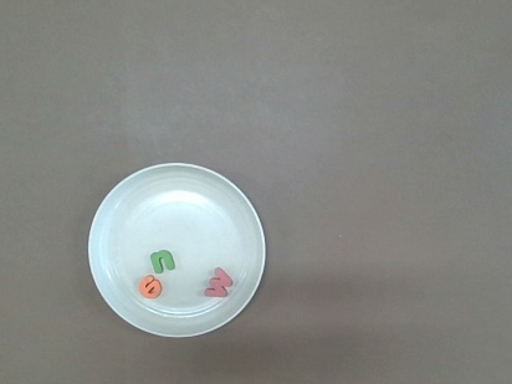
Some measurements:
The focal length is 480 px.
> Do you know how wide the plate is?
[a] 20.0 cm
[b] 28.5 cm
[a]
> Along the viewing direction, how far away is the plate?
[a] 56.4 cm
[b] 218.5 cm
[c] 139.1 cm
[d] 88.6 cm
[a]
